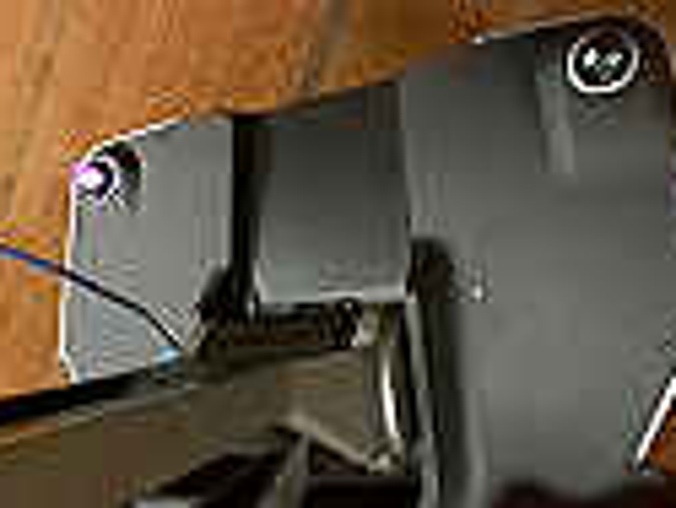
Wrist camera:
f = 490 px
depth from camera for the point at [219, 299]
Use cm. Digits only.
51.4

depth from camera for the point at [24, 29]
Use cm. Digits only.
110.0

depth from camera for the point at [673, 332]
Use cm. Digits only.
34.4

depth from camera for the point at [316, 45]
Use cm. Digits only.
81.2

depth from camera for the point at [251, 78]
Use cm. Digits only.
85.7

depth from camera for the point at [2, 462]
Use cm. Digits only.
14.8

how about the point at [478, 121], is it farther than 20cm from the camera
yep

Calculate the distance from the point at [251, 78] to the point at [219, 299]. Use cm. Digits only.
49.1

